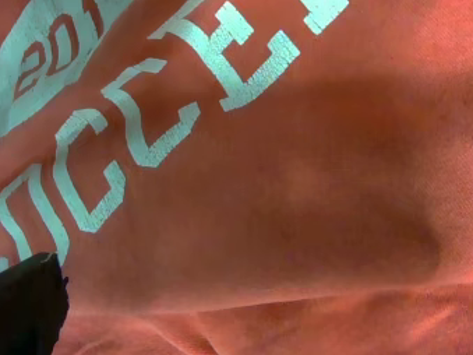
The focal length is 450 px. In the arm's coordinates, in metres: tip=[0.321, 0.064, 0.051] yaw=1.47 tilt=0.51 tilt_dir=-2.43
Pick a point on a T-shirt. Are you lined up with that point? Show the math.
T-shirt: pixel (286, 87)
Going straight down, the gripper lands at: (334, 215)
Offset right in the image ≈ -0.019 m
Offset up in the image ≈ 0.038 m
Image right, in the arm's axes = (cos(yaw), sin(yaw)) = (cos(1.47), sin(1.47)) = (0.101, 0.995)
Image up, in the arm's axes = (-sin(yaw), cos(yaw)) = (-0.995, 0.101)
Move = offset right × image right + offset up × image up = -0.019 × (0.101, 0.995) + 0.038 × (-0.995, 0.101) = (-0.040, -0.015) m
New position = tip + move = (0.321, 0.064) + (-0.040, -0.015) = (0.281, 0.049) m
Distance to move = √((-0.040)² + (-0.015)²) = 0.043 m
Lined up (within 0.02 m)? 0.043 ≥ 0.02, so no
